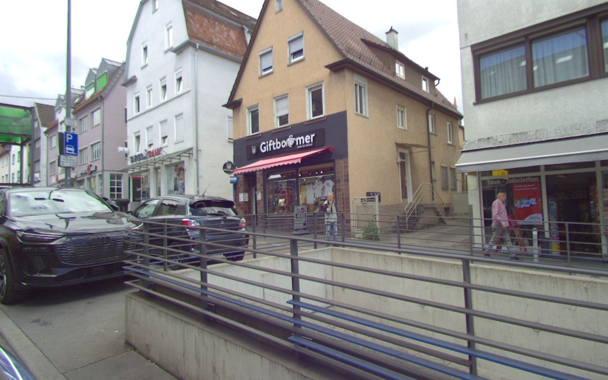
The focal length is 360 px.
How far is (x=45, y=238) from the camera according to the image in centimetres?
487

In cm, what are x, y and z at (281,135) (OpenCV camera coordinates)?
(-104, -243, 1665)

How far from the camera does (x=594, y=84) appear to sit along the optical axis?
9193 millimetres

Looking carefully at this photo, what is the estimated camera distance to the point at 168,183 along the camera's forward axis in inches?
941

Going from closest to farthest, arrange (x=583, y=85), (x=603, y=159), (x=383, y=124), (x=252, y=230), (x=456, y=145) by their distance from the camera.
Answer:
(x=252, y=230), (x=603, y=159), (x=583, y=85), (x=383, y=124), (x=456, y=145)

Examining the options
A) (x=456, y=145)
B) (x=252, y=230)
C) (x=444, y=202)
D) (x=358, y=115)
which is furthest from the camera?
(x=456, y=145)

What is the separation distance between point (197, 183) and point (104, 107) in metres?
16.2

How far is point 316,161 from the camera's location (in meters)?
15.2

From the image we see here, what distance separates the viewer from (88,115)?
34.2 m

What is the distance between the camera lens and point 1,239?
4.91 meters

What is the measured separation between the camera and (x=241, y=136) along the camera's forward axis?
61.1 feet

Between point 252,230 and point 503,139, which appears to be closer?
point 252,230

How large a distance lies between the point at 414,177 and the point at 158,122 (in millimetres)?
17177

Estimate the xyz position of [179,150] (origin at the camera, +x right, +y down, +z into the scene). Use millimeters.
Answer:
(-7734, -2410, 22592)

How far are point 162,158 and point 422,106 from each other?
51.8 feet

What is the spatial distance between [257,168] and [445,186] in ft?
39.0

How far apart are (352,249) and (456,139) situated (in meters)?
15.3

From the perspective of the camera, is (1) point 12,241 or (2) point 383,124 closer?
(1) point 12,241

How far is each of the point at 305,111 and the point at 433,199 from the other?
8827 mm

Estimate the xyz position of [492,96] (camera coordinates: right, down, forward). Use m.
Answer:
(5.77, -2.78, 11.14)

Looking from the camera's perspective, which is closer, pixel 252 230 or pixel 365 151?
pixel 252 230

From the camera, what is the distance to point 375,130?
15.8 metres

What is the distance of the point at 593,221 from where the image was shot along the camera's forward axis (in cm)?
1069
